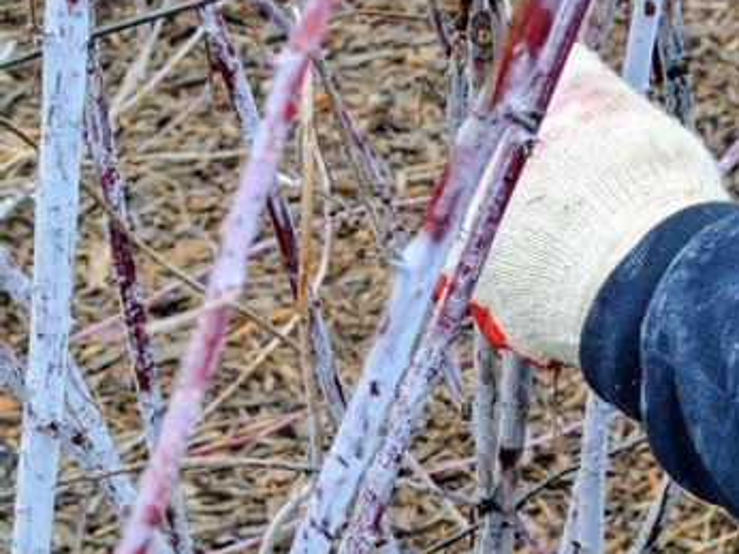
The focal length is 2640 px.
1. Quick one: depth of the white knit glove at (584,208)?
1.111 m
